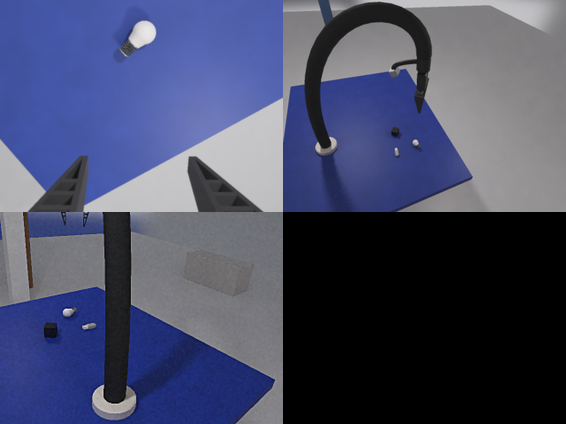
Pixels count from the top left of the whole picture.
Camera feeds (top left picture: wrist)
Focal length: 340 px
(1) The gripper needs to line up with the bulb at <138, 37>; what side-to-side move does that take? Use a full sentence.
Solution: To line the gripper up with the bulb at <138, 37>, it needs to move 1.5 cm right.
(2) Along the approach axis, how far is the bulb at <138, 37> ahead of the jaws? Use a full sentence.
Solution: Along the tool axis, the bulb at <138, 37> sits beyond the tool tip by 25.7 cm.
